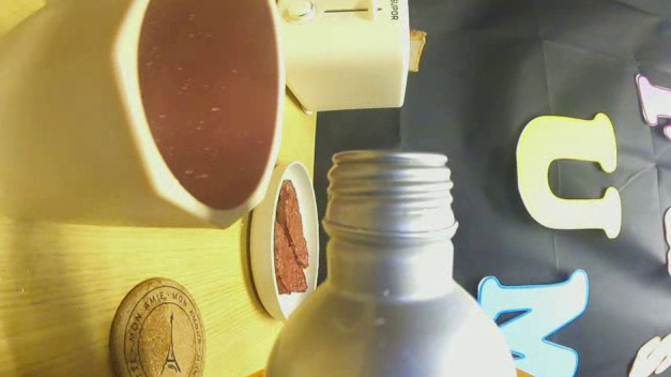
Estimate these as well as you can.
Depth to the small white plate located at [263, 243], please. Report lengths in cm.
32.9 centimeters.
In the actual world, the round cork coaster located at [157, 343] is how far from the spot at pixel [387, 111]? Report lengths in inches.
About 26.0 inches, straight-line.
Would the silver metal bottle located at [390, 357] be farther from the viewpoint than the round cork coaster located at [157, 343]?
no
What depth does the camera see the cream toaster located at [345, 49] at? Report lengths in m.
It's roughly 0.359 meters from the lens.
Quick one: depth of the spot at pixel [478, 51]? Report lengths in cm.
Roughly 73.8 centimeters.
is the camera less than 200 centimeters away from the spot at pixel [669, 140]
yes
